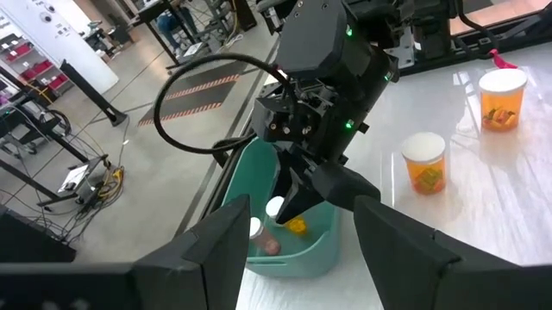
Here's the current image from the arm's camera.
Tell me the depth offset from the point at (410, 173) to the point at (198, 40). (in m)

3.9 m

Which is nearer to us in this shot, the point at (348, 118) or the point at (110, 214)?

the point at (348, 118)

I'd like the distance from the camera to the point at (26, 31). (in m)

3.6 m

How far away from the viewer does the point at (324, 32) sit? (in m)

0.2 m

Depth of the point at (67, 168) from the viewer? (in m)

3.1 m

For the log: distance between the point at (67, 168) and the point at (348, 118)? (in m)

3.8 m

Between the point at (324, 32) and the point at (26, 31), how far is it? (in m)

5.0 m

